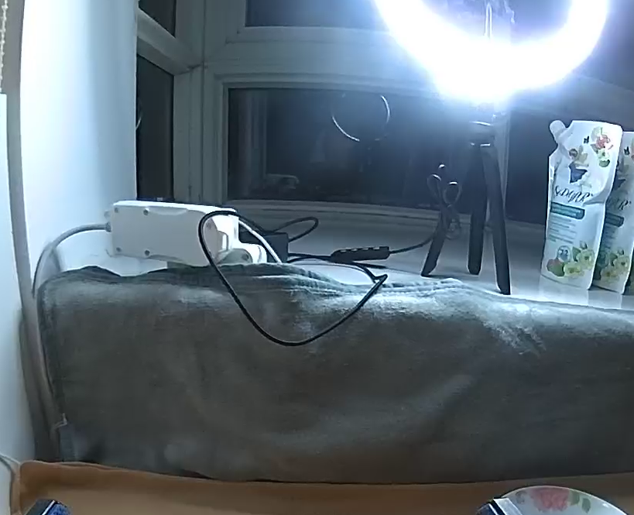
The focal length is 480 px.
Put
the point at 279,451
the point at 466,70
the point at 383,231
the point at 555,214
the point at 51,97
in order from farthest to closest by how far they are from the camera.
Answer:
the point at 383,231 > the point at 555,214 > the point at 466,70 > the point at 51,97 > the point at 279,451

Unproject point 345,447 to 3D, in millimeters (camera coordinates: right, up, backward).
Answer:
(26, -157, -377)

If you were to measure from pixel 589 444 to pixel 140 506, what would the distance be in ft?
1.464

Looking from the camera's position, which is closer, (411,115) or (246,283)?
(246,283)

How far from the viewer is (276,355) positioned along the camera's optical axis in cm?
37.8

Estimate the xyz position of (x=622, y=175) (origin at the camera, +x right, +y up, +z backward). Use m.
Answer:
(0.416, 0.135, -0.553)

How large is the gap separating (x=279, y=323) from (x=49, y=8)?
1.289 feet

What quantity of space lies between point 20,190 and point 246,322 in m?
0.244

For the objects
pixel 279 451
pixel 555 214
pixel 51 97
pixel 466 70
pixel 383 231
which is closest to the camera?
pixel 279 451

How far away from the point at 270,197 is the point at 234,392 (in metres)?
0.854

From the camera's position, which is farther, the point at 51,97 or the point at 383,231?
the point at 383,231

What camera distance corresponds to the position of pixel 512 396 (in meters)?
0.382

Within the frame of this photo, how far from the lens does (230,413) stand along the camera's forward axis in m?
0.384

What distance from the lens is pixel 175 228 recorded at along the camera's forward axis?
15.88 inches

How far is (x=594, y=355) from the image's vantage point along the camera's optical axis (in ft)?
1.271

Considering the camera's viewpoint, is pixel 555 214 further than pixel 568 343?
Yes

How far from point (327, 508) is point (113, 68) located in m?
0.581

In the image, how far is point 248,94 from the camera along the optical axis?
1.120 metres

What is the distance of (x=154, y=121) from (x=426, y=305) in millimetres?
779

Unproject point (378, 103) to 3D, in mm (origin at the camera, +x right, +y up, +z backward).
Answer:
(156, 387, -1141)

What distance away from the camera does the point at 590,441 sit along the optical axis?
40.3cm

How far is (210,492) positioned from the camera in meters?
0.385

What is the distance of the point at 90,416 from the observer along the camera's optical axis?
39.6 cm
